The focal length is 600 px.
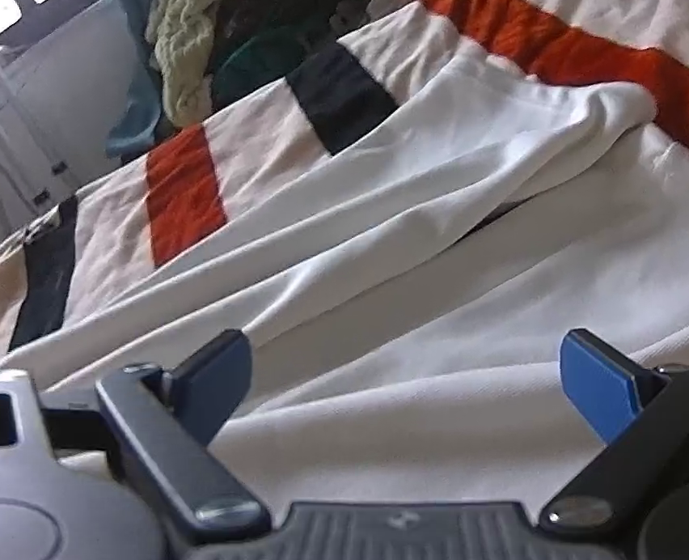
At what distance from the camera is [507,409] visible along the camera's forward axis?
0.274m

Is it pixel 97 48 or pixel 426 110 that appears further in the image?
pixel 97 48

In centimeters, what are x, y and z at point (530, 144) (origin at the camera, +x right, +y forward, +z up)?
(11.7, 36.3, 8.5)

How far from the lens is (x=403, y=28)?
69.9 centimetres

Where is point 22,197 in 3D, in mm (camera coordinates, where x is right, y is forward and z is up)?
(-1036, 1722, 228)

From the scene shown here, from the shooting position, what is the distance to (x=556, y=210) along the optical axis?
363mm

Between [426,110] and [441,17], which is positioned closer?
[426,110]

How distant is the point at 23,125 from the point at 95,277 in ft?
4.528

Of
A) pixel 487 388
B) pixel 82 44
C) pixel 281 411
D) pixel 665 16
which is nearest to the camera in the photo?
pixel 487 388

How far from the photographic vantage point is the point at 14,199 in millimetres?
1753

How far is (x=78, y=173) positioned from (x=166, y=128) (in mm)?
462

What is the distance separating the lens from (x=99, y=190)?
775 millimetres

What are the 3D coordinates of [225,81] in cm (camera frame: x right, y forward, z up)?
(-29.5, 138.1, 46.9)

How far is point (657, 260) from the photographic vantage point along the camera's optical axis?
30.2 cm

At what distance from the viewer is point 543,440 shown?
9.95 inches

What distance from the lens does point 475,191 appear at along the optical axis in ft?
1.199

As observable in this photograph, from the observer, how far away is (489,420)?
0.902 feet

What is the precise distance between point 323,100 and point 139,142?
3.599ft

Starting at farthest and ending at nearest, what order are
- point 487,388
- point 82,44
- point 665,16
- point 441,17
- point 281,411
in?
point 82,44, point 441,17, point 665,16, point 281,411, point 487,388

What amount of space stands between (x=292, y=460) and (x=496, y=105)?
33.5 cm

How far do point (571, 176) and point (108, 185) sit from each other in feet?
2.032

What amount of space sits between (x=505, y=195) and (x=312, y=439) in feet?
0.609

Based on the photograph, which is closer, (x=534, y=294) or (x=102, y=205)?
(x=534, y=294)
